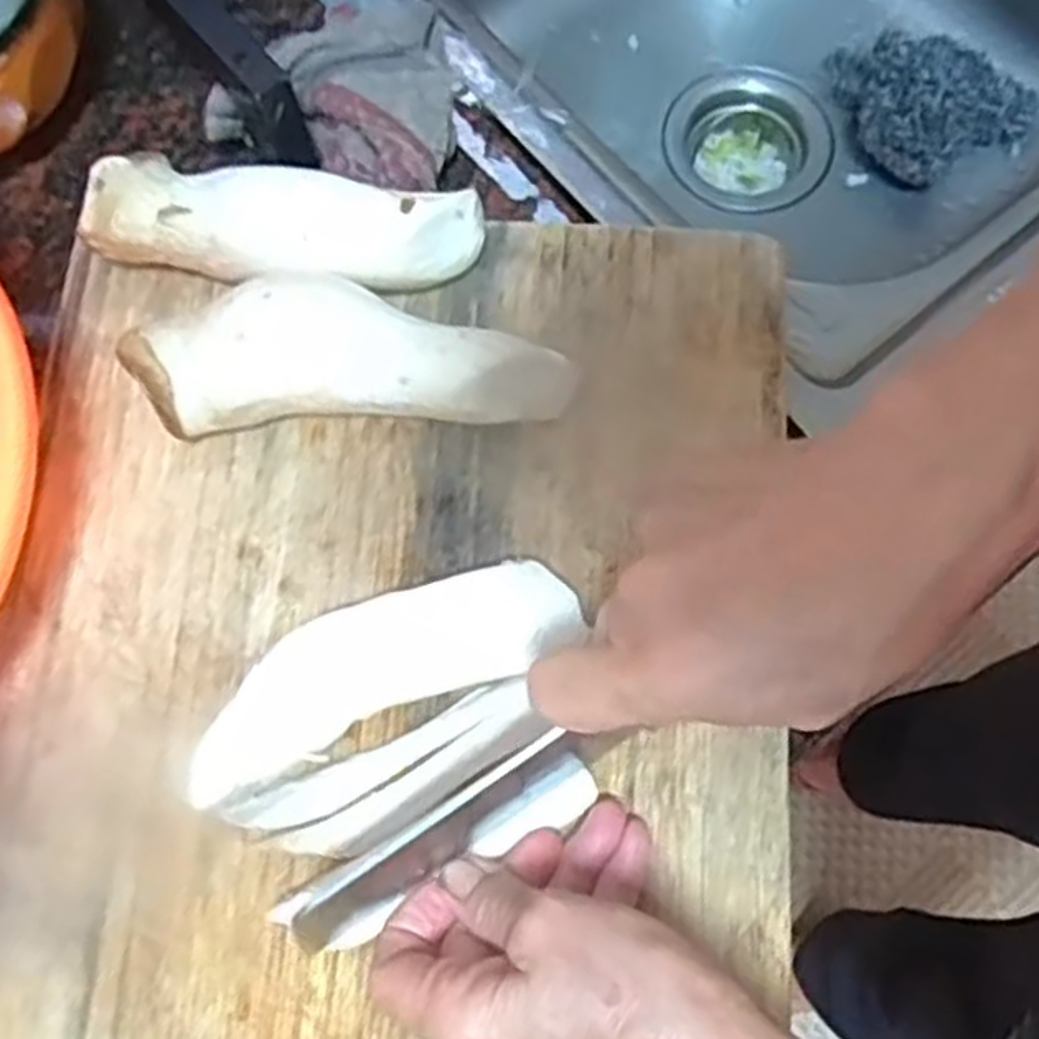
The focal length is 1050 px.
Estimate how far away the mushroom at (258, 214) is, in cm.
39.4
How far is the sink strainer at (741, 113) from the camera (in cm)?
72.7
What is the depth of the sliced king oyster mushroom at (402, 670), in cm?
36.7
